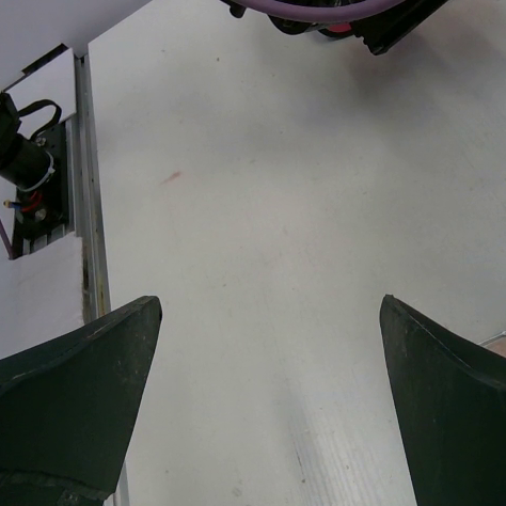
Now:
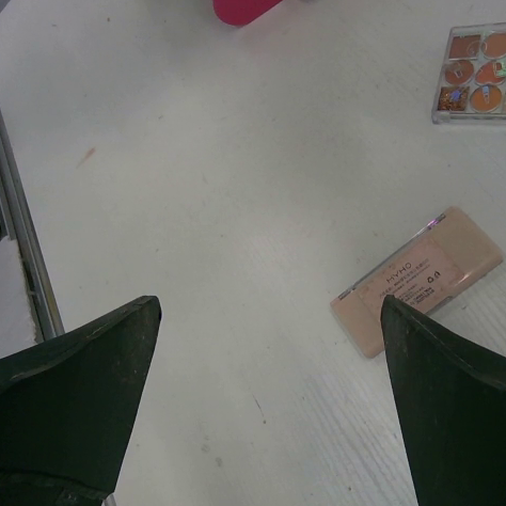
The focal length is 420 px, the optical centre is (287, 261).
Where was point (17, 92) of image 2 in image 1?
[114, 100]
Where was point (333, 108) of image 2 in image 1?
[425, 198]
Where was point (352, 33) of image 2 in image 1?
[455, 135]
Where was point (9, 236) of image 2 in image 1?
[75, 232]
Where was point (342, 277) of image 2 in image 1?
hidden
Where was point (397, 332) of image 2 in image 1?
on the gripper
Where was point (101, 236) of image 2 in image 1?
[170, 257]
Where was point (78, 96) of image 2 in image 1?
[173, 120]
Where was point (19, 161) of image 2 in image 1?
[102, 165]
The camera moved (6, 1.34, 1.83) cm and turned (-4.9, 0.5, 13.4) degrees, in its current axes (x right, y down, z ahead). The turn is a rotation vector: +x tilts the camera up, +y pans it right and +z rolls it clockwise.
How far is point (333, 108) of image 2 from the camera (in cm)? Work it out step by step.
In image 1: (425, 198)
Lens distortion: small
Without the rotation = (425, 198) rotated by (4.9, -0.5, -13.4) degrees = (401, 131)
Disparity in x = 401 − 333 = 68 px
Pixels from centre = 401 − 287 = 114 px
Depth = (focal length × move right − pixels from centre × move ahead) ÷ disparity = (420 × 6 − 114 × 1.83) ÷ 68 = (2520 − 208.62) ÷ 68 = 2311.38 ÷ 68 = 34.0 cm
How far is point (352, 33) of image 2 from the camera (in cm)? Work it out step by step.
In image 1: (455, 135)
Lens distortion: small
Without the rotation = (455, 135) rotated by (4.9, -0.5, -13.4) degrees = (417, 59)
Disparity in x = 417 − 352 = 65 px
Pixels from centre = 417 − 287 = 130 px
Depth = (focal length × move right − pixels from centre × move ahead) ÷ disparity = (420 × 6 − 130 × 1.83) ÷ 65 = (2520 − 237.9) ÷ 65 = 2282.1 ÷ 65 = 35.1 cm
